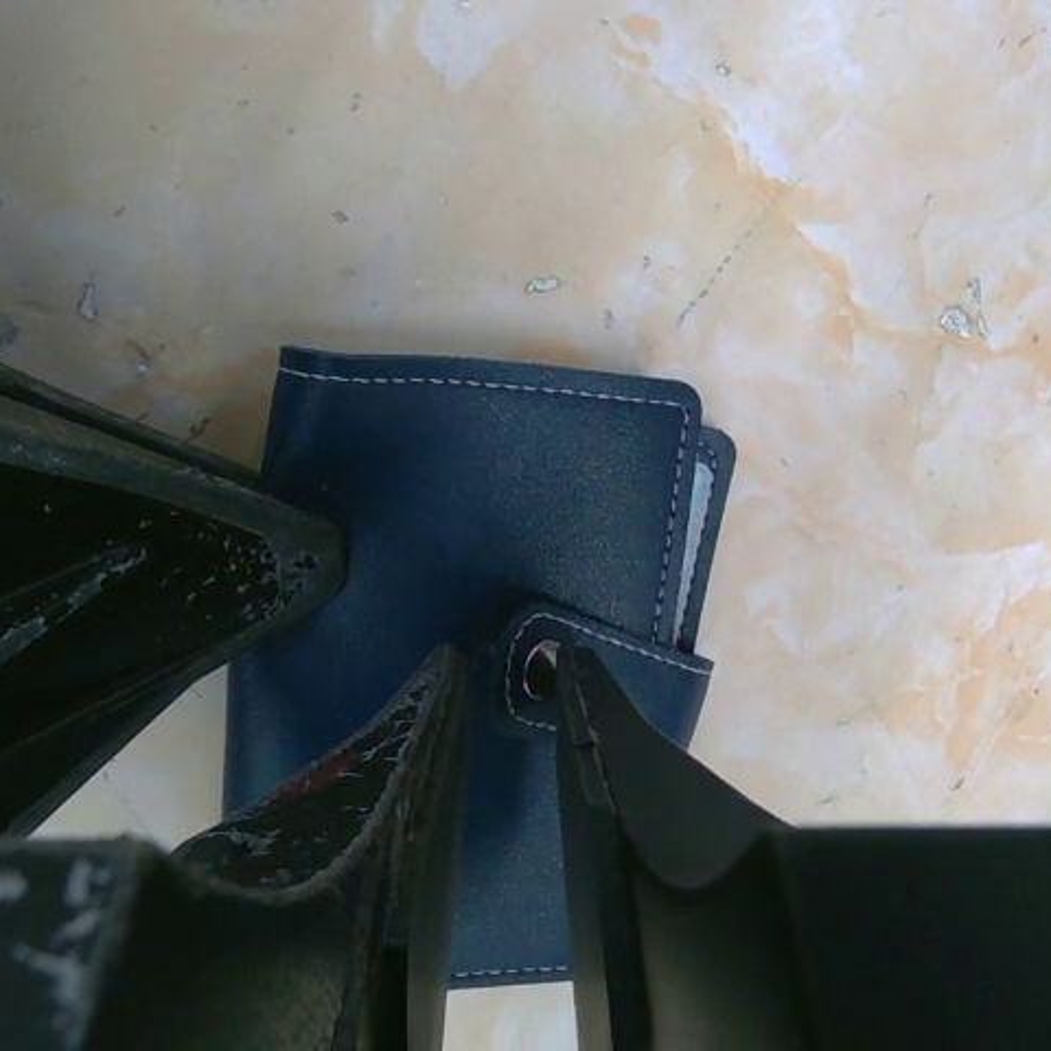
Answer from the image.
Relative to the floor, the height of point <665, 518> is 15 mm.
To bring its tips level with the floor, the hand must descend 23 mm.
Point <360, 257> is 0 mm above the floor.
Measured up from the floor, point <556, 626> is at 18 mm.
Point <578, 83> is 0 mm above the floor.
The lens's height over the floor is 159 mm.
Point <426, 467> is 16 mm above the floor.
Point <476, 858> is 17 mm above the floor.
